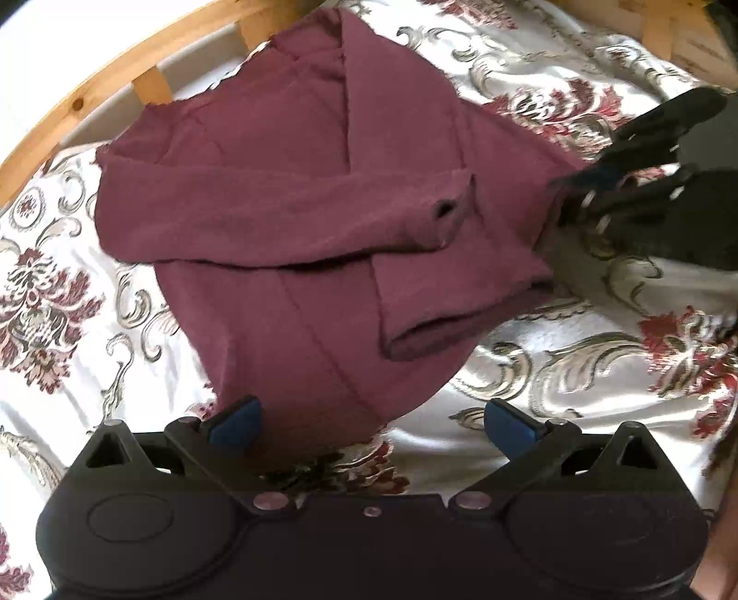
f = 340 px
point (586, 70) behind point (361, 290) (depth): 6.2 centimeters
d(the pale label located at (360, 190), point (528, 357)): No pale label in this image
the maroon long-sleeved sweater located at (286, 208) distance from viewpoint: 26.0 centimeters
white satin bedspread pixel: (577, 369)
